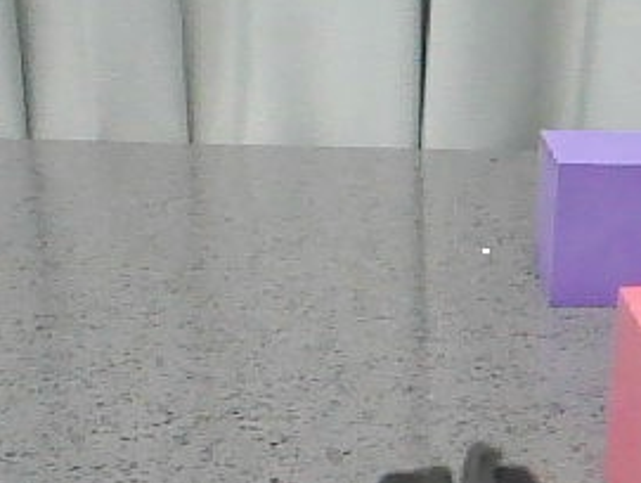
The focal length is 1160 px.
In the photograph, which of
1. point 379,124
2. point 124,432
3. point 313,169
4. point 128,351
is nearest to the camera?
point 124,432

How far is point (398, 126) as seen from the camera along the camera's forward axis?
28.48 inches

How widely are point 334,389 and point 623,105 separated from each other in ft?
1.282

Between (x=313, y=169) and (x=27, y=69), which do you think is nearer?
(x=313, y=169)

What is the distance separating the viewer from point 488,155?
70.9 cm

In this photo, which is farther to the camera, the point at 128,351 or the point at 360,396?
the point at 128,351

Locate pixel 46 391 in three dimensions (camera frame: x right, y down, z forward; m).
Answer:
(-0.090, 0.050, 0.396)

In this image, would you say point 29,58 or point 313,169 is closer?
point 313,169

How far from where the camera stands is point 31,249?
539mm

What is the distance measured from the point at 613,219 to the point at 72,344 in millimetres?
210

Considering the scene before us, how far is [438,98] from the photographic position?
27.94 inches

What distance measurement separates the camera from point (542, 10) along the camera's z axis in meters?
0.707

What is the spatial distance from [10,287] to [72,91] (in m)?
0.274

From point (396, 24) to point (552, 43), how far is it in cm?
9.9

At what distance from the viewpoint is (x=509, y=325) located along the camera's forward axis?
0.441 m

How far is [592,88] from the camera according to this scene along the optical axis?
708 mm

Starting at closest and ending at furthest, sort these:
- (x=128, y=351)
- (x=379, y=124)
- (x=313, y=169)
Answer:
(x=128, y=351) < (x=313, y=169) < (x=379, y=124)

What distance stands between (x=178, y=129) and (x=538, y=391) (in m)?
0.402

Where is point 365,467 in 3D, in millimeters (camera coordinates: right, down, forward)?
(13, 66, 339)

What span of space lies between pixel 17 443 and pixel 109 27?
1.314 ft

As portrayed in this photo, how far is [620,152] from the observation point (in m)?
0.459

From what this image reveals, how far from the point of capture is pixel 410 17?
0.701 m

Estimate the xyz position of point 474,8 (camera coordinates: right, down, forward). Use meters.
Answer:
(0.092, -0.140, 0.696)
